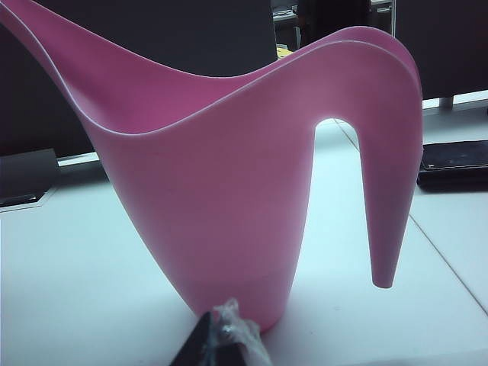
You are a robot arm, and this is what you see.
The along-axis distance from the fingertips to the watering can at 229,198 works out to 3.6 inches.
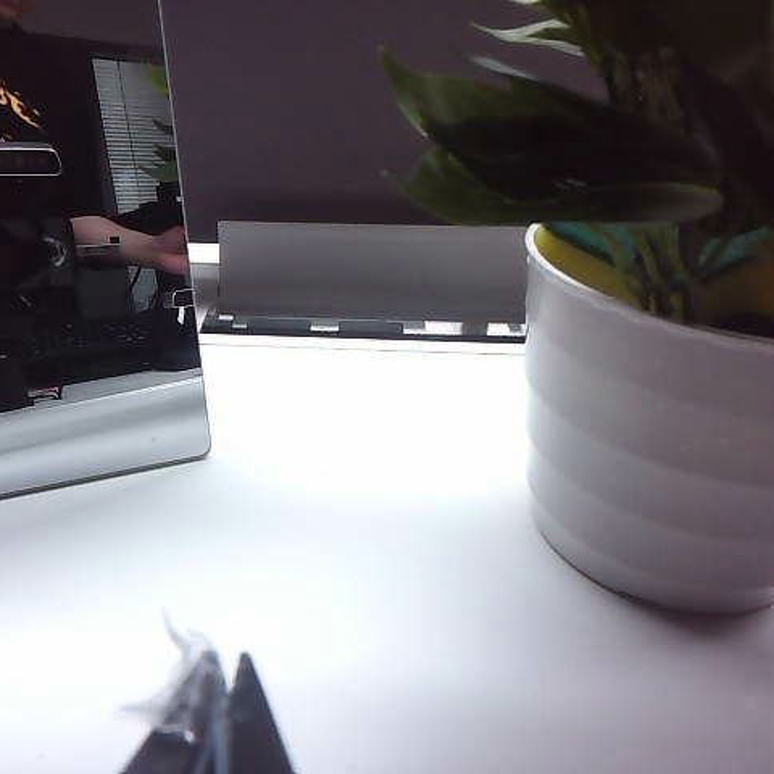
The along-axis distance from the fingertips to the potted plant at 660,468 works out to 6.1 inches.
